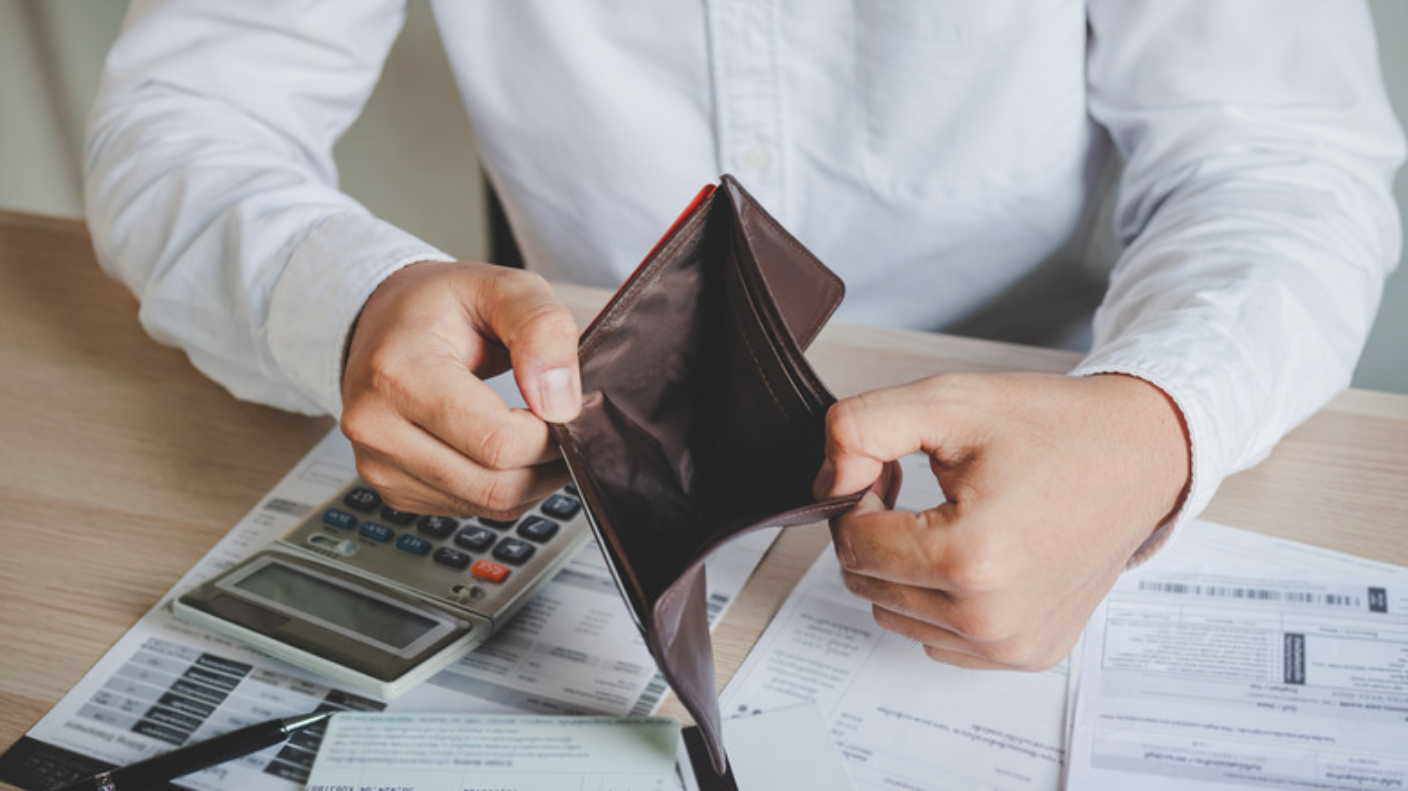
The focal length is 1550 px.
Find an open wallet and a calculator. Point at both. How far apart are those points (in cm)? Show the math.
Open wallet: at (699, 419), depth: about 50.9 cm
Calculator: at (387, 587), depth: about 53.3 cm
Offset in the image plane: about 12.3 cm
Depth offset = 53.3 - 50.9 = 2.4 cm
Distance = sqrt(offset in the image plane^2 + depth offset^2) = sqrt(12.3^2 + 2.4^2) = 12.5 cm
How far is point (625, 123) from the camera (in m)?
0.753
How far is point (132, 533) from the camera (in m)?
0.577
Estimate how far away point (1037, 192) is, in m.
0.742
